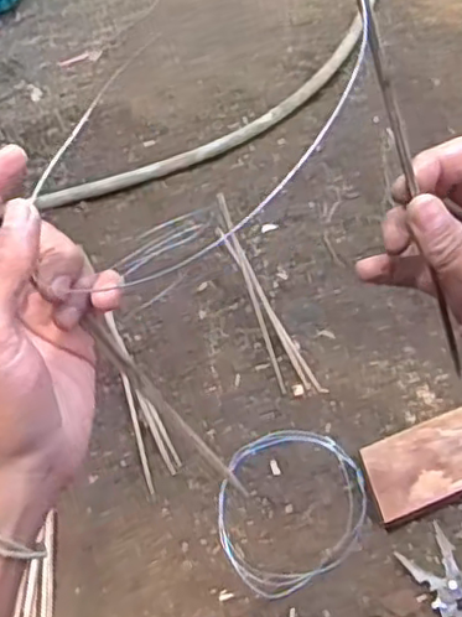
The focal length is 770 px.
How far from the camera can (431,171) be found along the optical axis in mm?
360

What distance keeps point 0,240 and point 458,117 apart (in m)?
0.963

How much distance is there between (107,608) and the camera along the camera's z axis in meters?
0.832

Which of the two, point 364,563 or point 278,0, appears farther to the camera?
point 278,0

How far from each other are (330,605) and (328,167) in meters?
0.615

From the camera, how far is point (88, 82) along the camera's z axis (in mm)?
1256

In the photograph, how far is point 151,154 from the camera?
117.6 cm

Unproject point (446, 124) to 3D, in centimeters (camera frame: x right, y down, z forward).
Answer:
(32.2, -27.4, 113.9)

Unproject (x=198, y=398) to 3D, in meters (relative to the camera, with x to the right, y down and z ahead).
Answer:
(-0.039, 0.111, 0.948)

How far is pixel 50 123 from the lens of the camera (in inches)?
48.06

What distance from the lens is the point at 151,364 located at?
0.979 meters

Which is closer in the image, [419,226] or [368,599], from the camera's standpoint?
[419,226]

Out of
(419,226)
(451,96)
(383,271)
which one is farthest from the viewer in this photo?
(451,96)

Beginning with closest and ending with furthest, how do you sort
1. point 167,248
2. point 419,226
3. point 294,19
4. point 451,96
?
1. point 419,226
2. point 167,248
3. point 451,96
4. point 294,19

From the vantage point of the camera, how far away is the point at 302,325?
39.38 inches

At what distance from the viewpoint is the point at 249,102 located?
1.215 metres

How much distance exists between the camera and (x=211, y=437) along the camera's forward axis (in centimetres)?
92.3

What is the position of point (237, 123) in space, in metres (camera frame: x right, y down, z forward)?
(0.011, -0.286, 1.195)

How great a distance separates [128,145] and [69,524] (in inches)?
22.58

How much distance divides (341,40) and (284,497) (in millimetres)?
759

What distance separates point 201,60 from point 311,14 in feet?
0.674

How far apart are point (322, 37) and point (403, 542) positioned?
81.7cm

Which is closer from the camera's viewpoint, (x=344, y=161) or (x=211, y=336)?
(x=211, y=336)
